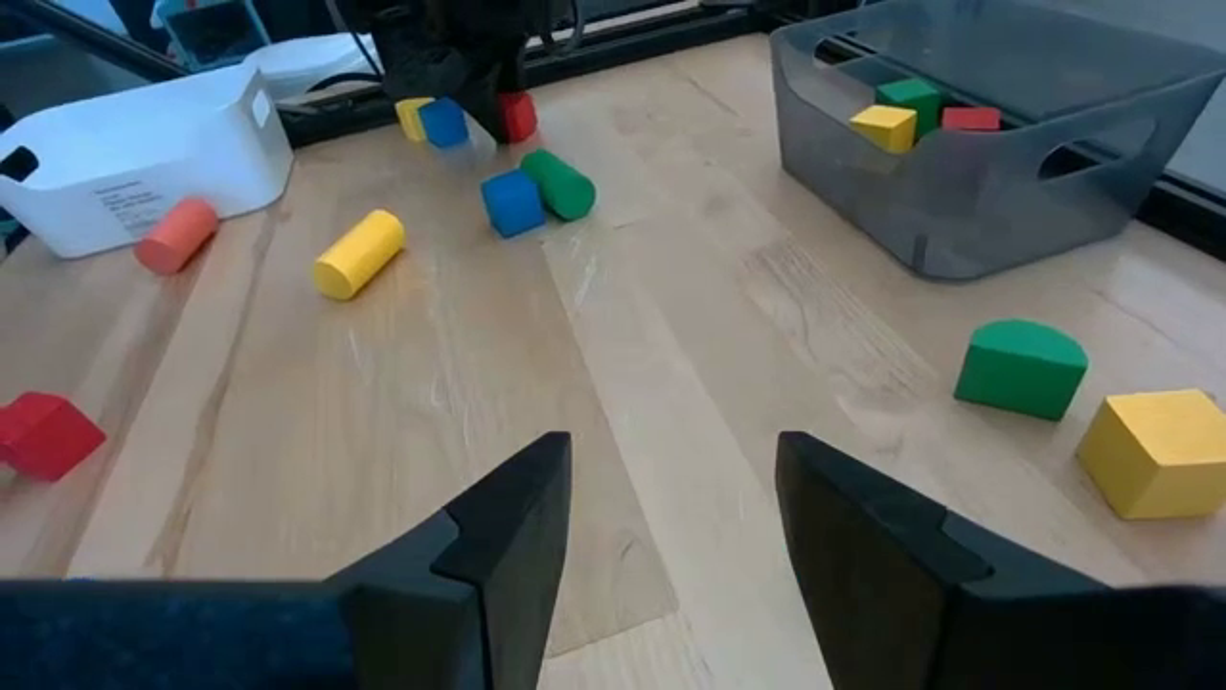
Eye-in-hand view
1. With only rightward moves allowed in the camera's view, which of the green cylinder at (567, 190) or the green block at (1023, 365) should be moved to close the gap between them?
the green cylinder
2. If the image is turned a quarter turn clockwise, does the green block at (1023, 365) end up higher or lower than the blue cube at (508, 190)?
lower
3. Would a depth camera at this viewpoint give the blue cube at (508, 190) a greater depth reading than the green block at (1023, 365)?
yes
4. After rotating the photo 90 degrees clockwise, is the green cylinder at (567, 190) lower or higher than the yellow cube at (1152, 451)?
higher
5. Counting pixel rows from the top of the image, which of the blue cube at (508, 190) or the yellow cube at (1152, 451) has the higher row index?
the yellow cube
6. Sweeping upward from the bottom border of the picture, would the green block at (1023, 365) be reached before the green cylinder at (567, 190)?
yes
